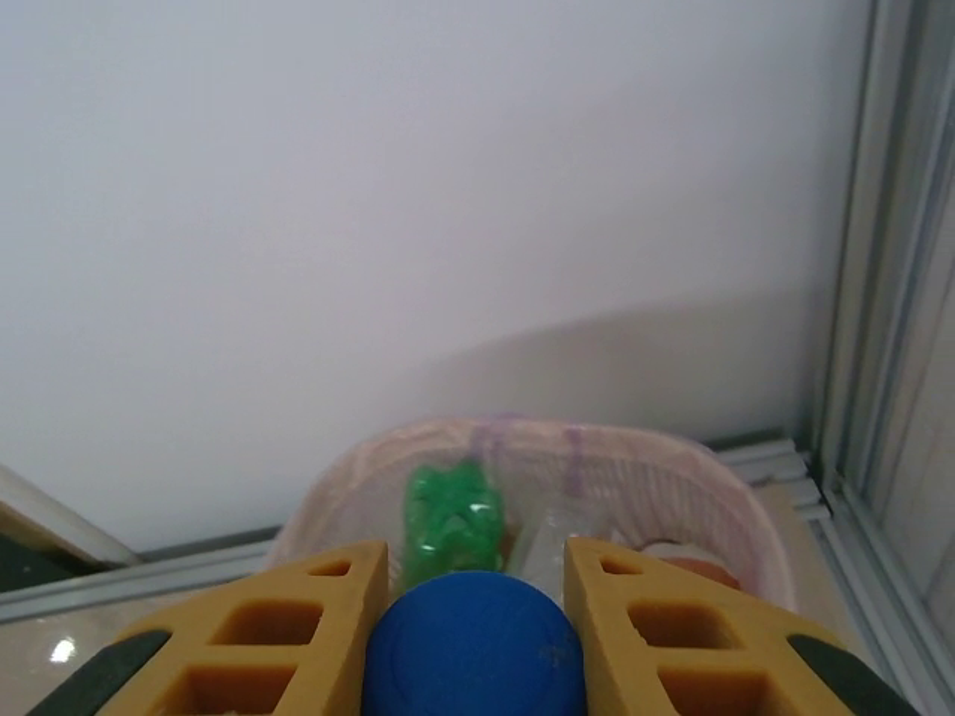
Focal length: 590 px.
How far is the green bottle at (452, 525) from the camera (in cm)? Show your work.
Real size ≈ 5.5 cm
Edge pixels: (405, 525), (503, 525)
Apparent size = 503 − 405 = 98 px
Depth = focal length × real size ÷ apparent size = 590 × 5.5 ÷ 98 = 33.1 cm
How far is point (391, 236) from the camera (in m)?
0.474
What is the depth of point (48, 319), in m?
0.540
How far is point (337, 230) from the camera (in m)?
0.471
